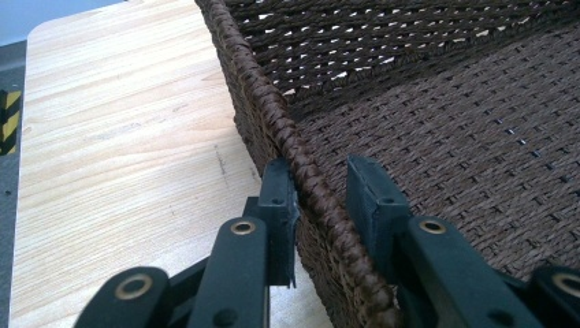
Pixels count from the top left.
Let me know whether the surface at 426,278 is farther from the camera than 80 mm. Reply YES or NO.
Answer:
NO
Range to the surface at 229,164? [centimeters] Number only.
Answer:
23.0
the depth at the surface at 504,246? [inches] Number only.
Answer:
7.1
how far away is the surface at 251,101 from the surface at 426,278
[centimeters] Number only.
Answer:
8.4
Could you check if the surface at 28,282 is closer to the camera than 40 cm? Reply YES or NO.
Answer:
YES
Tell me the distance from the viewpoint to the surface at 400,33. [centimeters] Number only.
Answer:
24.3
